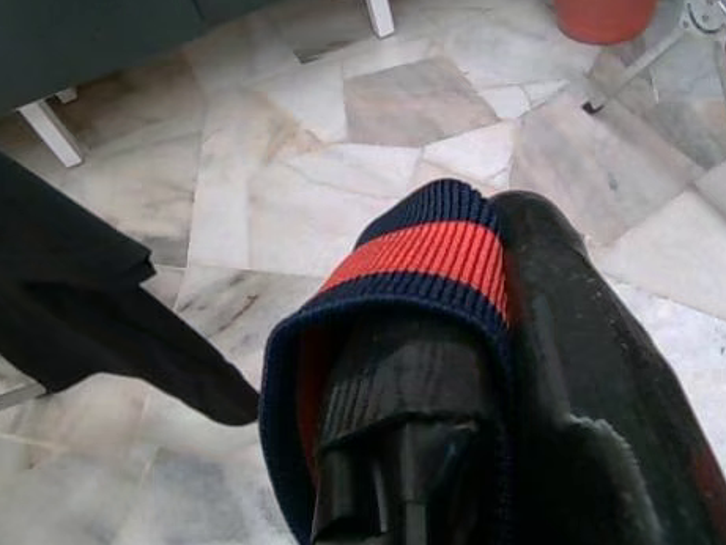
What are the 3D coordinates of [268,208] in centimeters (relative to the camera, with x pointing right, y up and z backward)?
(-16.9, 11.8, -117.5)

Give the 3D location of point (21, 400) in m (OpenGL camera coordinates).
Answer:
(-0.500, -0.187, -0.982)

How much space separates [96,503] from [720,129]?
112.9 centimetres

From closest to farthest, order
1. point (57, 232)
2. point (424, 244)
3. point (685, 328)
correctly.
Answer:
1. point (424, 244)
2. point (57, 232)
3. point (685, 328)

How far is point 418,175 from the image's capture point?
1137 millimetres

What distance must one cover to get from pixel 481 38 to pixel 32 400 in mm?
1071

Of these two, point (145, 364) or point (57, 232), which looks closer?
point (57, 232)

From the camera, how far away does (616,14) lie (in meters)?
1.15

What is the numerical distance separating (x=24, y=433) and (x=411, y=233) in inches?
43.85

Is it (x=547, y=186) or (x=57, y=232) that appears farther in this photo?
(x=547, y=186)

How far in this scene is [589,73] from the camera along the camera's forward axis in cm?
118.7

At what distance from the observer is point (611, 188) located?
1025mm

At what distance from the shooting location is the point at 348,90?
4.307 ft

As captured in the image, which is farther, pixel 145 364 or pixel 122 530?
pixel 122 530

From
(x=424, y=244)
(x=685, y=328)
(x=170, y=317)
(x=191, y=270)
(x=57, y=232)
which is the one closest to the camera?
(x=424, y=244)

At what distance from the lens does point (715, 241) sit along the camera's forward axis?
3.055 feet

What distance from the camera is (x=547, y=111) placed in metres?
1.16

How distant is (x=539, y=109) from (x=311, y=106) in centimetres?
46.0

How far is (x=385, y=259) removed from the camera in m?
0.07

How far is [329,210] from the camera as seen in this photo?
1.14 meters

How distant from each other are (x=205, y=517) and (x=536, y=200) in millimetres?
899

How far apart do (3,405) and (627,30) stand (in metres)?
1.23

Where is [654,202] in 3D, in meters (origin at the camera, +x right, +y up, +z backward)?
(0.465, 0.112, -0.992)
